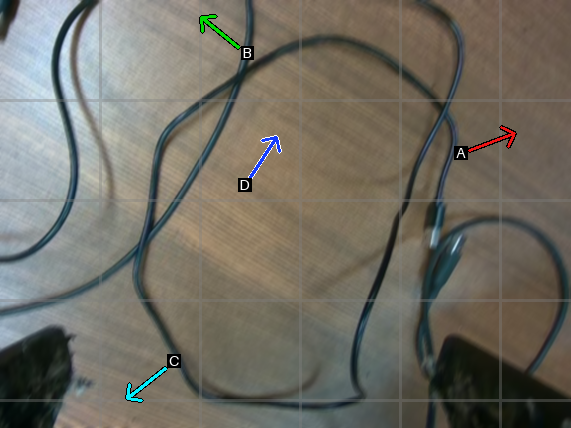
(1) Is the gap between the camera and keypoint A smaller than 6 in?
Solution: No
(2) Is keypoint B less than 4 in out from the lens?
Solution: No
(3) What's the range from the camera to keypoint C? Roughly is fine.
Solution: 9 in.
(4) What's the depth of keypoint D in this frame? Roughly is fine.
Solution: Somewhere near 10 in.
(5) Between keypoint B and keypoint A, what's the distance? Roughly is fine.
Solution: I'd say 9 in.
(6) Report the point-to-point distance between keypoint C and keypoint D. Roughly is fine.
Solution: ~8 in
